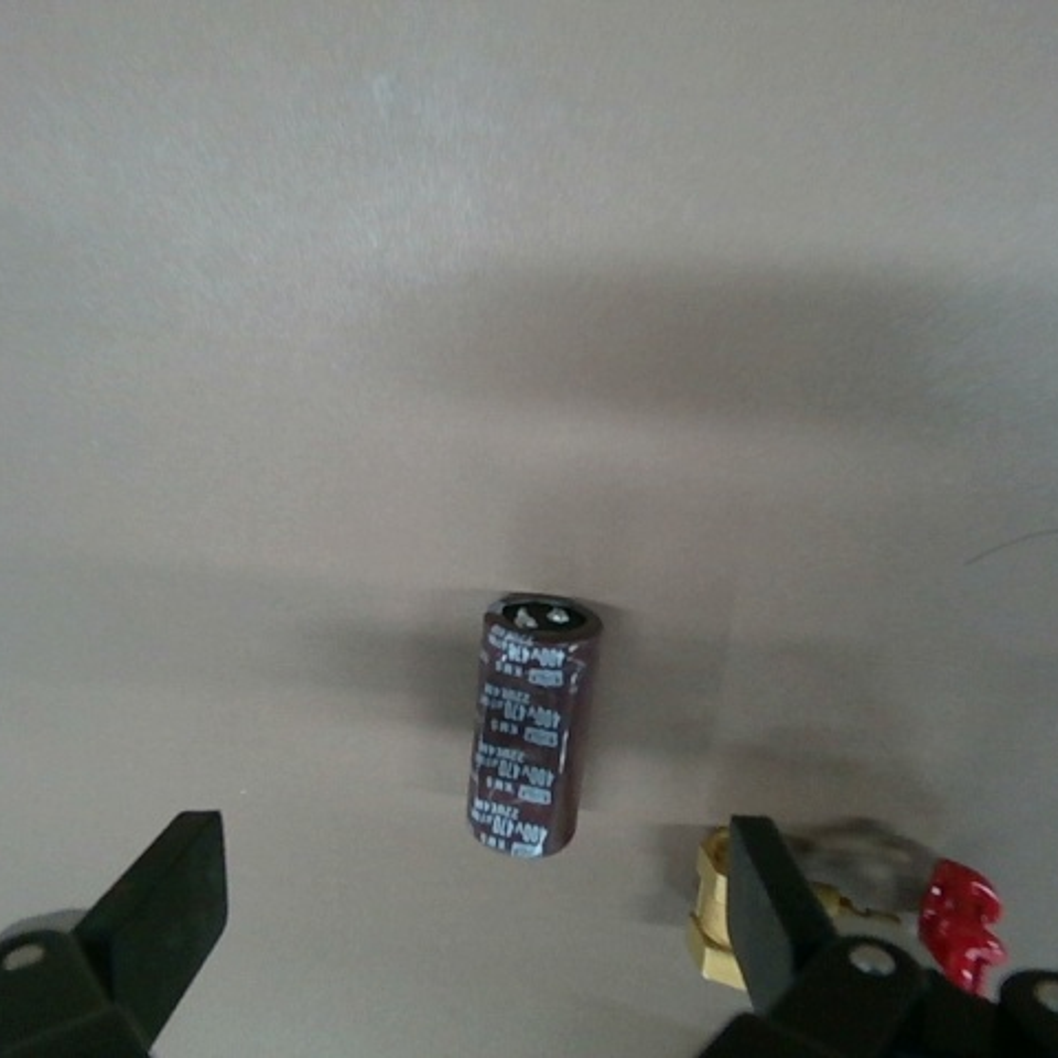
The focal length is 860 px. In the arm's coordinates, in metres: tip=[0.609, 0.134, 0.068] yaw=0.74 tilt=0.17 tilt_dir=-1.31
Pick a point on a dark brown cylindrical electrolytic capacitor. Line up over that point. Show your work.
Dark brown cylindrical electrolytic capacitor: pixel (538, 655)
Going straight down, the gripper lands at: (503, 741)
Offset right in the image ≈ 0.010 m
Offset up in the image ≈ 0.024 m
Image right, in the arm's axes = (cos(yaw), sin(yaw)) = (cos(0.74), sin(0.74)) = (0.738, 0.674)
Image up, in the arm's axes = (-sin(yaw), cos(yaw)) = (-0.674, 0.738)
Move = offset right · image right + offset up · image up = 0.010 · (0.738, 0.674) + 0.024 · (-0.674, 0.738) = (-0.009, 0.024) m
Goal = tip + move = (0.609, 0.134) + (-0.009, 0.024) = (0.600, 0.158) m
Distance to move = √((-0.009)² + 0.024²) = 0.026 m
Lined up to begin with (within 0.02 m)? 0.026 ≥ 0.02, so no
